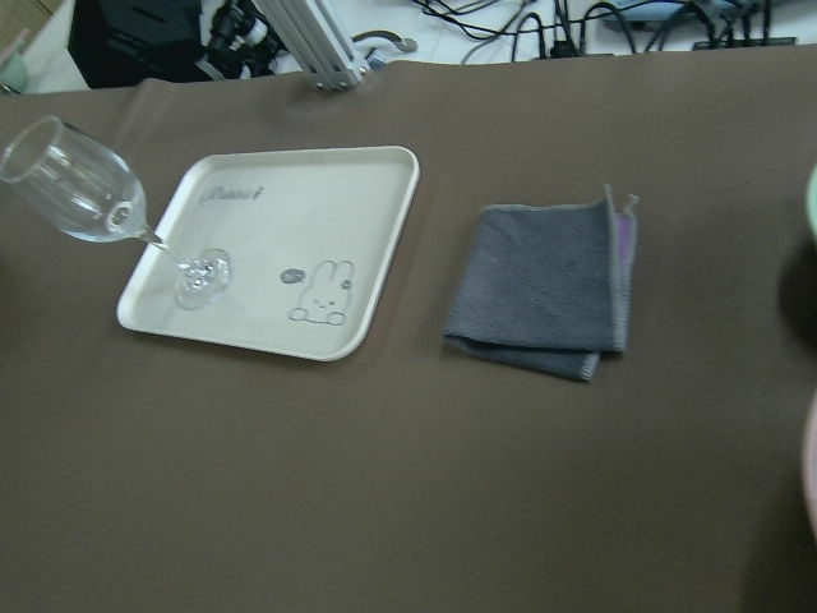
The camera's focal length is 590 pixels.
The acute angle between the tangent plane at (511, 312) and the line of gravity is 85°.
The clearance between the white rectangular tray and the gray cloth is 0.075 metres.
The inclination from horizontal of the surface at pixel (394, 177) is 3°.
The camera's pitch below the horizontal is 53°.
